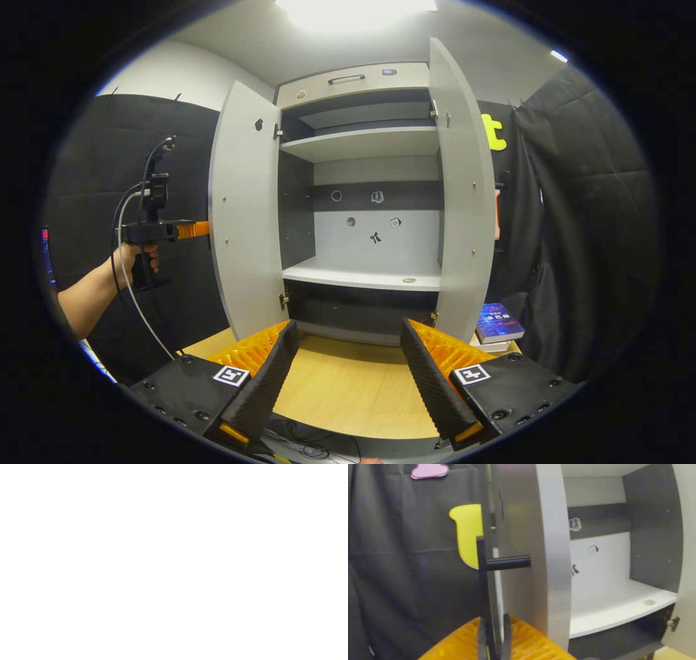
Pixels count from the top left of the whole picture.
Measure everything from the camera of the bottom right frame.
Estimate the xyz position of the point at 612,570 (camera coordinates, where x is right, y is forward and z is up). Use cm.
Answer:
(16.0, 33.8, -2.5)

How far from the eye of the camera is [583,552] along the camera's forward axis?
1.073 ft

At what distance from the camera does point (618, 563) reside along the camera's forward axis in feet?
1.10

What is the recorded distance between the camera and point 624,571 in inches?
13.49

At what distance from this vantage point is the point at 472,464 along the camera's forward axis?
0.31 metres

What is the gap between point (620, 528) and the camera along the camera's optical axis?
12.73 inches

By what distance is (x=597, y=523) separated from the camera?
1.041 ft

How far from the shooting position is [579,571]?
0.33 meters

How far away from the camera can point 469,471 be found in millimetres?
313

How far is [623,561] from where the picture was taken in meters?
0.34
